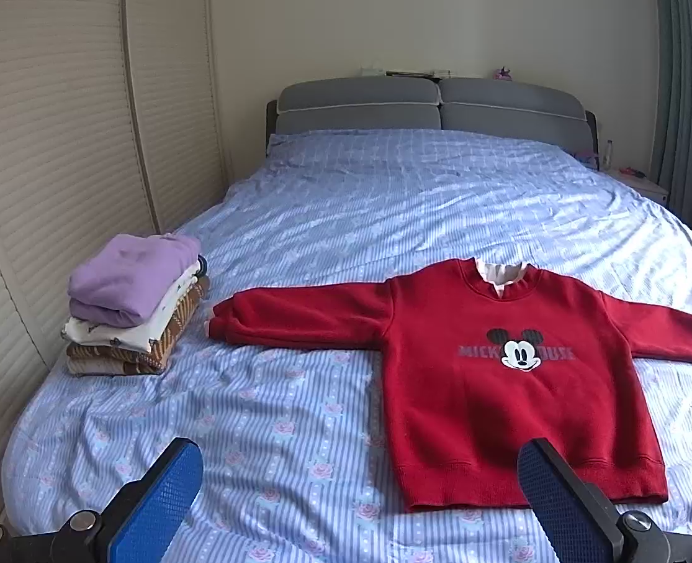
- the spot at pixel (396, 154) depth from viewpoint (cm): 154.5
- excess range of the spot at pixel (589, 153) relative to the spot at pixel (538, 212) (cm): 82.9
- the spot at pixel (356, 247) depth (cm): 78.1
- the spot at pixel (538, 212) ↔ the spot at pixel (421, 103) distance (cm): 124.7
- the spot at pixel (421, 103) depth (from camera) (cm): 190.6
